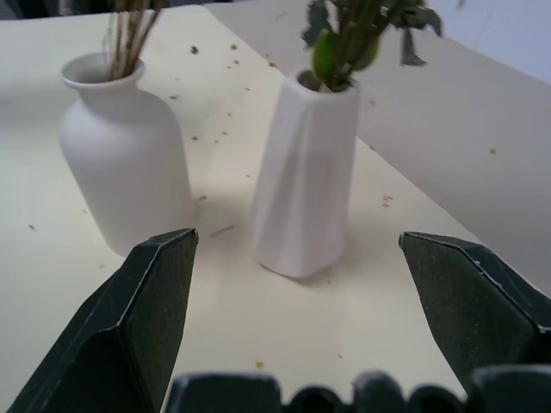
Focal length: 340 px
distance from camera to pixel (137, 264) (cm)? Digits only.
7.0

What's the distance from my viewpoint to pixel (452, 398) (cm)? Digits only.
5.1

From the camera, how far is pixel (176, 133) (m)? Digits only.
0.225

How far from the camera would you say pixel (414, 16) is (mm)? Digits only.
164

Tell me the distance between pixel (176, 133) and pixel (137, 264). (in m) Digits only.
0.170

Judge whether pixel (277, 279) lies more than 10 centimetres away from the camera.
yes

